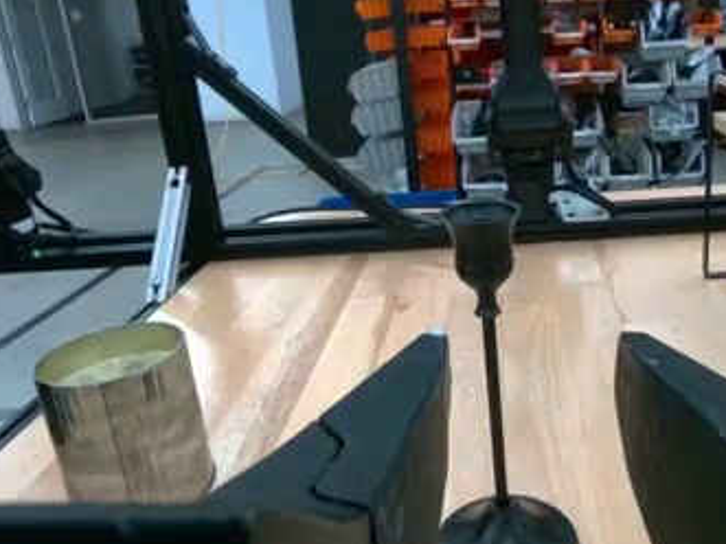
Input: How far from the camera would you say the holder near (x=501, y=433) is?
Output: 12.0 in
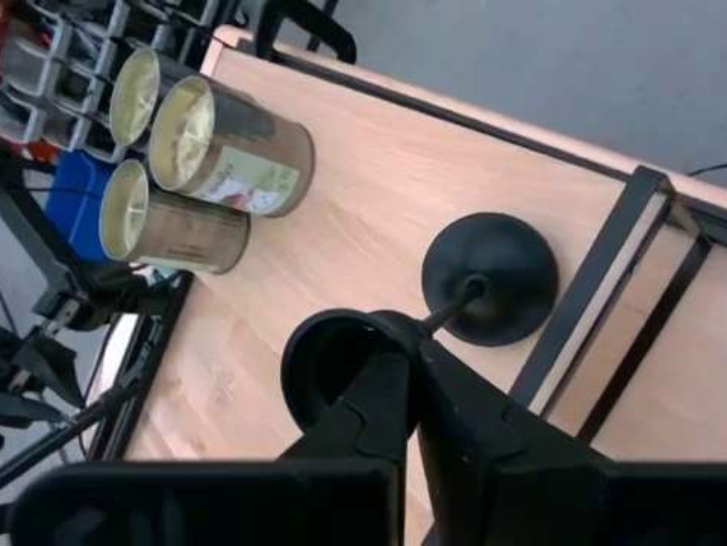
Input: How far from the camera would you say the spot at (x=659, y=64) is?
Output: 43.2 in
